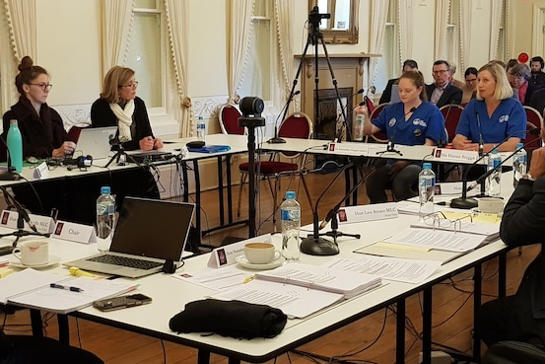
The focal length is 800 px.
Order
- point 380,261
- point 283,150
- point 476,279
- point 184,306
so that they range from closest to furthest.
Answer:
1. point 184,306
2. point 380,261
3. point 476,279
4. point 283,150

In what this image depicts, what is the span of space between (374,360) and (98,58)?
13.3 ft

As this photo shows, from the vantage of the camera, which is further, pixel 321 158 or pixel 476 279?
pixel 321 158

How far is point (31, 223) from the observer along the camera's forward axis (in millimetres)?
2997

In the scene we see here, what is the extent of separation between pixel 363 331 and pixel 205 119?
4.12 m

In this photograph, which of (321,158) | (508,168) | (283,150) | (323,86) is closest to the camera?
(508,168)

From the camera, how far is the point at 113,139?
4906 millimetres

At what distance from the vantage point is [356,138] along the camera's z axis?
682 centimetres

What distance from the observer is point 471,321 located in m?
4.06

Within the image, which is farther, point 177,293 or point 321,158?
point 321,158

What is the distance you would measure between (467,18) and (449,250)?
10105 millimetres

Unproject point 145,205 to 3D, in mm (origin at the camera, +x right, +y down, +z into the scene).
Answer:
(-417, 78, 2604)

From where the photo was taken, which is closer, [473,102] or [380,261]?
[380,261]

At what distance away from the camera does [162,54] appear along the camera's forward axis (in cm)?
727

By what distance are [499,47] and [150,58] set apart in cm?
809

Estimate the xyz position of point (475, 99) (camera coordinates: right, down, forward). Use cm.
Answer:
(139, -57, 548)

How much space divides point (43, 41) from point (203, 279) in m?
4.32

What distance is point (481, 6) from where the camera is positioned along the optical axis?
499 inches

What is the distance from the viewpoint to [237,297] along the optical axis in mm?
2149

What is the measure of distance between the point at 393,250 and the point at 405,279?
39cm

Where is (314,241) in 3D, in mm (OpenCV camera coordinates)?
(143, 200, 2713)

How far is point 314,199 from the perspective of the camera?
7063 mm

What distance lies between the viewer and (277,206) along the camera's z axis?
264 inches
